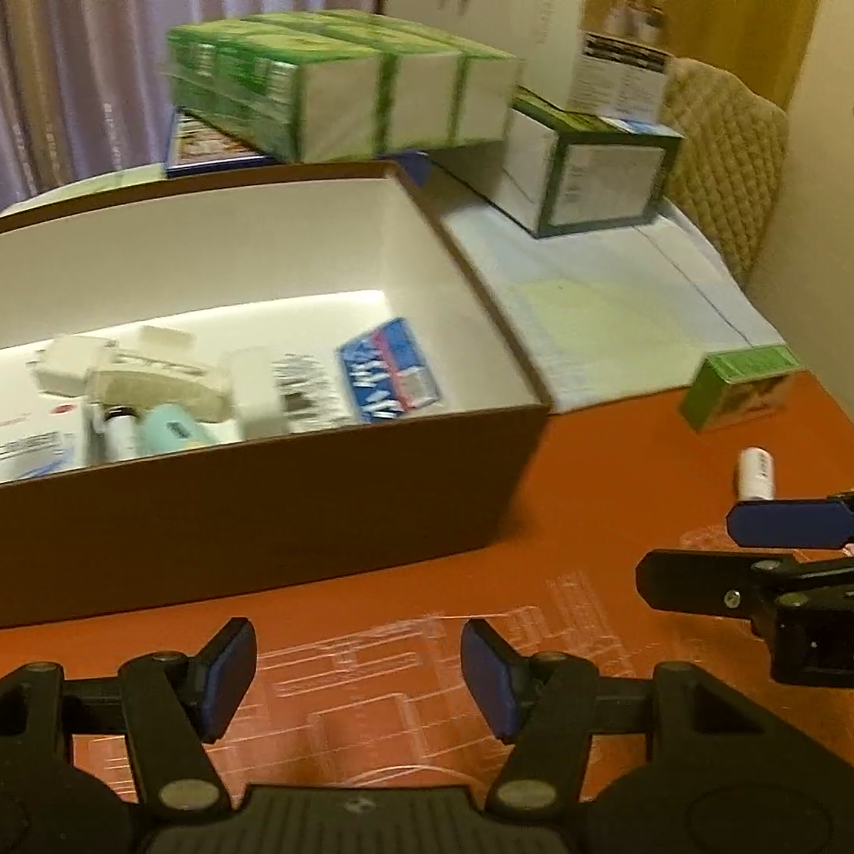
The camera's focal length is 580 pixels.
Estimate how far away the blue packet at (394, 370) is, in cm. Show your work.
Real size ≈ 4.8 cm
Edge pixels: (350, 392), (422, 357)
Size in the image = √((422 - 350)² + (392 - 357)²) = 80 px
Depth = focal length × real size / size in the image = 580 × 4.8 / 80 = 34.8 cm
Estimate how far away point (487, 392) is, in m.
0.285
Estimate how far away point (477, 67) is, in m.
0.397
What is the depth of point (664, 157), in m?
0.494
